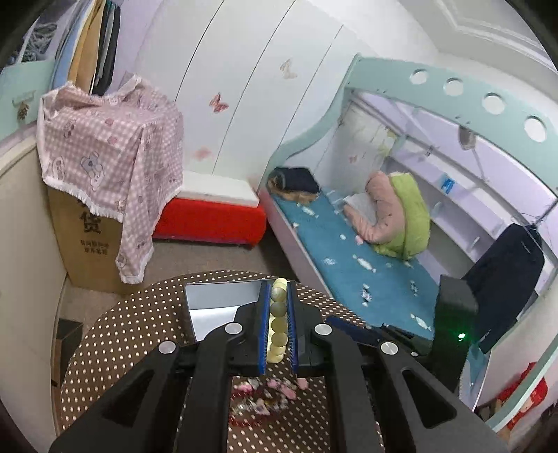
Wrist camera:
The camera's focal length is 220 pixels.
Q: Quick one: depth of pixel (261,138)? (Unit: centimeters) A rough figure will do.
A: Pixel (261,138) sits about 142 cm away.
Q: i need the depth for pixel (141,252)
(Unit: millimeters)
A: Pixel (141,252) sits about 653 mm away.
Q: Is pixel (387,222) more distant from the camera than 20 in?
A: Yep
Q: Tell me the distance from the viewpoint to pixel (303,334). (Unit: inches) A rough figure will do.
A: Its depth is about 3 in.
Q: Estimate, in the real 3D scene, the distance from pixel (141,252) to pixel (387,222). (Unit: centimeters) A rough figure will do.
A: Best guess: 143 cm.
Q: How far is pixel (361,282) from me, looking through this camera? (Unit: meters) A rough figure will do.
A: The depth is 1.05 m.
